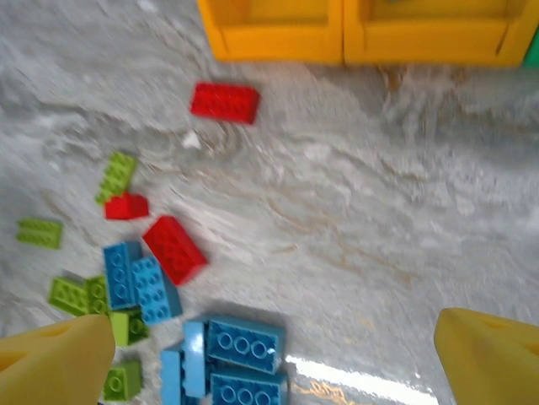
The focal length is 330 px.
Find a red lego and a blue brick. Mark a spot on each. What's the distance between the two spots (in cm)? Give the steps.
Red lego: at (220, 101), depth ≈ 30.9 cm
Blue brick: at (119, 255), depth ≈ 33.3 cm
Difference in the image plane ≈ 18.3 cm
Depth difference = 33.3 − 30.9 = 2.4 cm
Total distance = √(difference in the image plane² + depth difference²) = √(18.3² + 2.4²) = 18.5 cm
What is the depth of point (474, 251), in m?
0.244
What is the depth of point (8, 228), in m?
0.429
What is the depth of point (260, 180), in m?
0.310
